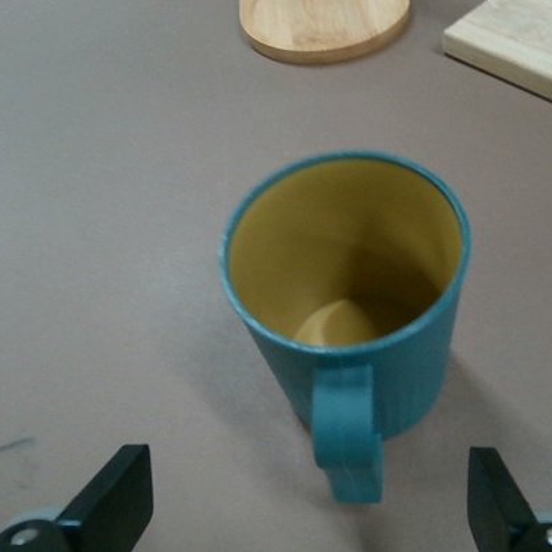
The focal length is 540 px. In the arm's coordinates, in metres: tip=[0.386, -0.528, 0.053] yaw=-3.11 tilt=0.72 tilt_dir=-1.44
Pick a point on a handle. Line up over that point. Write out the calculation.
Handle: pixel (345, 428)
Where the gripper would land: (334, 522)
Error right in the picture: about 0.012 m
Error up in the picture: about 0.009 m
Picture right, in the arm's axes = (cos(yaw), sin(yaw)) = (cos(-3.11), sin(-3.11)) = (-1.000, -0.032)
Picture up, in the arm's axes = (-sin(yaw), cos(yaw)) = (0.032, -1.000)
Move = error right * picture right + error up * picture up = 0.012 * (-1.000, -0.032) + 0.009 * (0.032, -1.000) = (-0.012, -0.009) m
New position = tip + move = (0.386, -0.528) + (-0.012, -0.009) = (0.374, -0.537) m
Distance to move = sqrt((-0.012)^2 + (-0.009)^2) = 0.015 m
Lined up to begin with (within 0.02 m)? 0.015 < 0.02, so yes
